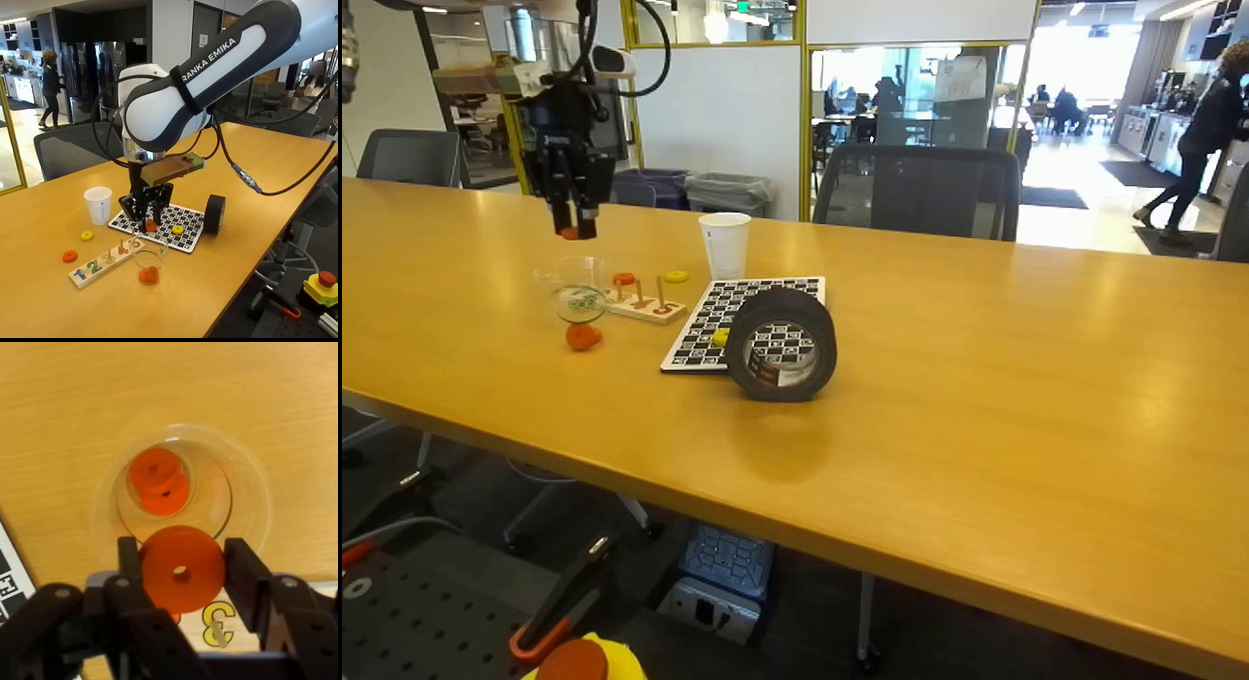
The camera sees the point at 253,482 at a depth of 0.327m.
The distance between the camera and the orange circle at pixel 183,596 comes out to 0.169m.
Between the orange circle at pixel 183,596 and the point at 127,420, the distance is 0.172m.
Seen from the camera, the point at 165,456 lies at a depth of 0.295m.
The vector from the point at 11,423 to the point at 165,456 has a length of 0.117m.
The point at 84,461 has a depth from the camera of 0.304m.
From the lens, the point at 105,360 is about 0.289m away.
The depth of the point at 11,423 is 0.290m.
